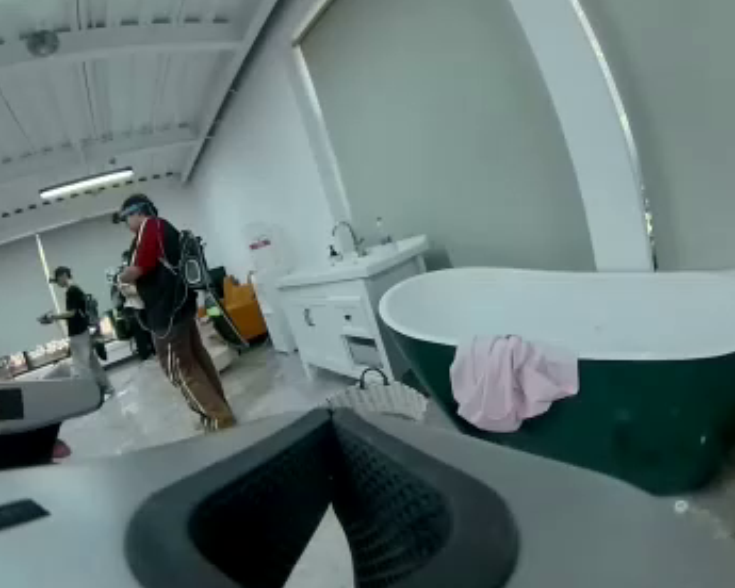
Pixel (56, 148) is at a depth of 2.4 meters.
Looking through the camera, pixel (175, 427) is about 2.0 meters away.
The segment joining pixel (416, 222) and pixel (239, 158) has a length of 2.2 meters.
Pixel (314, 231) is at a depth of 2.5 meters.
